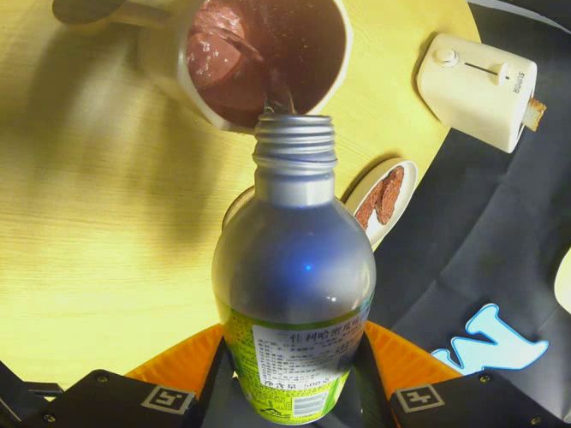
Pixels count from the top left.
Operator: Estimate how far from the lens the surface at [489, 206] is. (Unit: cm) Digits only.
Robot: 54.3
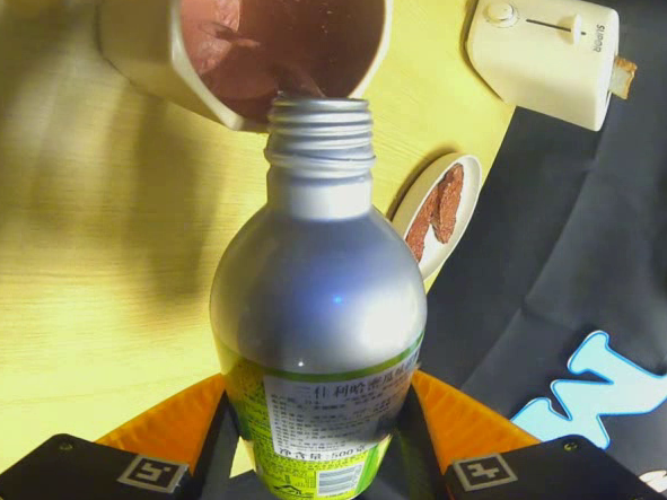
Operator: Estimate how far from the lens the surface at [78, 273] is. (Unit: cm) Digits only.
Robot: 17.8
